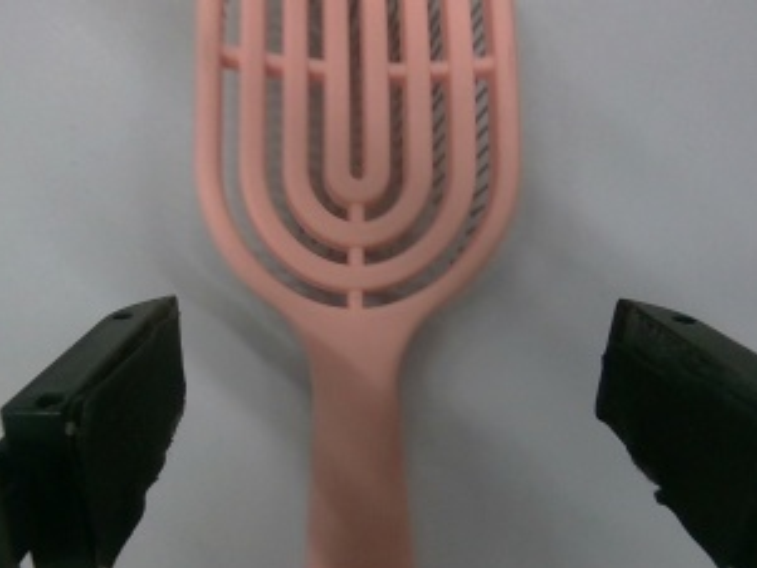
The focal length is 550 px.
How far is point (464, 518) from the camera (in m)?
0.145
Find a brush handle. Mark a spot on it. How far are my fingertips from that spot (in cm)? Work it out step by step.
Where the fingertips would meet: at (379, 333), depth ≈ 11.2 cm
Brush handle: at (360, 559), depth ≈ 12.0 cm
Forward = object depth − fingertip depth = 12.0 − 11.2 = 0.8 cm
Right of the fingertips ≈ -0.3 cm
Down from the fingertips ≈ 5.0 cm
Total distance = √(forward² + right² + down²) = √(0.8² + (-0.3)² + 5.0²) = 5.1 cm
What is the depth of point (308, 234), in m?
0.125
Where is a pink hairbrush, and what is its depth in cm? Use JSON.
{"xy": [365, 86], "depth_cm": 12.1}
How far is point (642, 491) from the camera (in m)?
0.148
